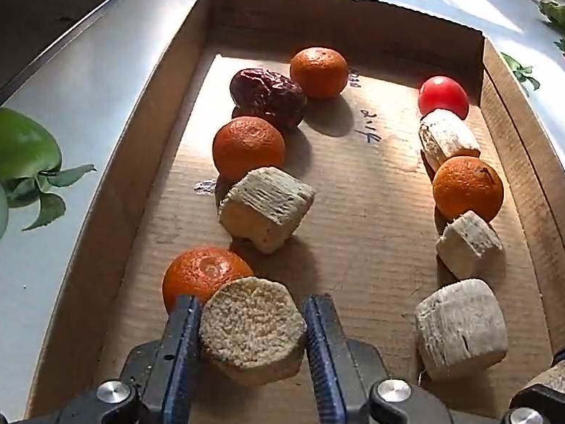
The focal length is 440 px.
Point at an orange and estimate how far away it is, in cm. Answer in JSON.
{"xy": [203, 276], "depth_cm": 14.2}
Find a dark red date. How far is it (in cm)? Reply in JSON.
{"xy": [267, 96], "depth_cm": 21.3}
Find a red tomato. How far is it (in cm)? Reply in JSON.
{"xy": [443, 96], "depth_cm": 23.0}
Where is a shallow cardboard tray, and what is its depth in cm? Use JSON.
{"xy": [113, 211], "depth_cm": 15.9}
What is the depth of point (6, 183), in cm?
17.8
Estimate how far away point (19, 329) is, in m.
0.144
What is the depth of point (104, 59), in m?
0.237
